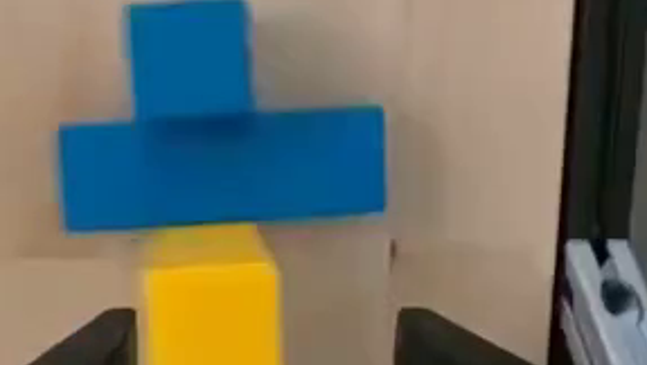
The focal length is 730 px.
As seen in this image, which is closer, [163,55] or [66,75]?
[163,55]

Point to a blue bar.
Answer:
[222,165]

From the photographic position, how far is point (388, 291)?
0.757 ft

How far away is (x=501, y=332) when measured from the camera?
239 mm

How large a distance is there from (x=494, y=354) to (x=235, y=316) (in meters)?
0.071

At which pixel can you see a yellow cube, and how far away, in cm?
(213,323), 15.0 cm

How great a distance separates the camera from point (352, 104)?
0.721 ft

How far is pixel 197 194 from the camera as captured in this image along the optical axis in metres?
0.196

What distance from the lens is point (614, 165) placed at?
0.234 metres

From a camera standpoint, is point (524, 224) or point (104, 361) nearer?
point (104, 361)

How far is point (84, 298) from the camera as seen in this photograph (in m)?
0.212

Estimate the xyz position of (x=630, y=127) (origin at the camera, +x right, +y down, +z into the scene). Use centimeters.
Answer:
(9.0, -1.6, 23.5)

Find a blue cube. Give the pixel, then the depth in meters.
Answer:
(185, 50), 0.178 meters

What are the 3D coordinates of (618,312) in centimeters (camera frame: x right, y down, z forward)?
(8.5, 3.8, 22.7)

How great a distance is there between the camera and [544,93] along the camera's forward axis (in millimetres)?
231

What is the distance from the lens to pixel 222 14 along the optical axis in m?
0.178

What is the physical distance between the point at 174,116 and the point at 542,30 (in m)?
0.115

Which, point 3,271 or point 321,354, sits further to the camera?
point 321,354

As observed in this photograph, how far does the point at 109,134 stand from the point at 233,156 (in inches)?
1.33
